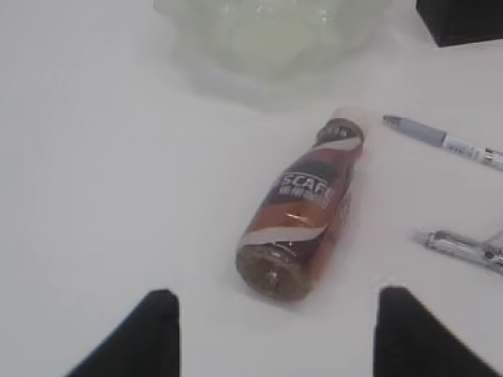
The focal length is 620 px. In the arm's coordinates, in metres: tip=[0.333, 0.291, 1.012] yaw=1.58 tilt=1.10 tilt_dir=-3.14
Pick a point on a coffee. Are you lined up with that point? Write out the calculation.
Coffee: at (301, 225)
Spot straight below the gripper: below the image
Error right in the image ≈ 0.021 m
Error up in the image ≈ 0.181 m
Image right, in the arm's axes = (cos(yaw), sin(yaw)) = (cos(1.58), sin(1.58)) = (-0.009, 1.000)
Image up, in the arm's axes = (-sin(yaw), cos(yaw)) = (-1.000, -0.009)
Move = error right × image right + error up × image up = 0.021 × (-0.009, 1.000) + 0.181 × (-1.000, -0.009) = (-0.181, 0.019) m
New position = tip + move = (0.333, 0.291) + (-0.181, 0.019) = (0.152, 0.310) m
Length of the move = √((-0.181)² + 0.019²) = 0.182 m
Lined up (within 0.02 m)? 0.182 ≥ 0.02, so no
